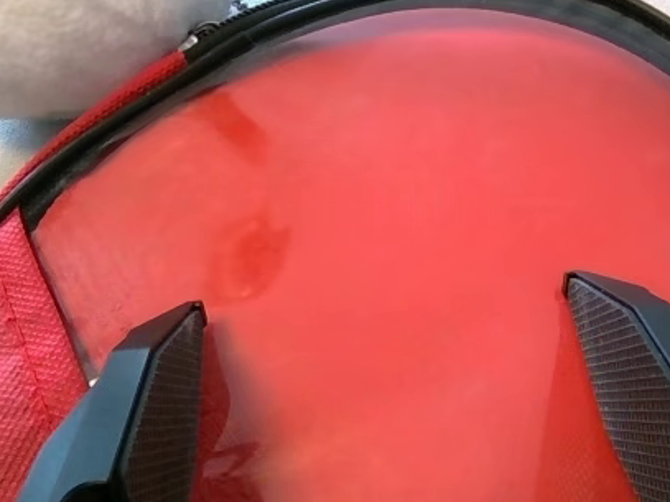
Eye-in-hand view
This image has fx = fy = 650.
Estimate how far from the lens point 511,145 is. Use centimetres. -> 13.8
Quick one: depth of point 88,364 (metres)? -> 0.130
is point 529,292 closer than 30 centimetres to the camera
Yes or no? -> Yes.
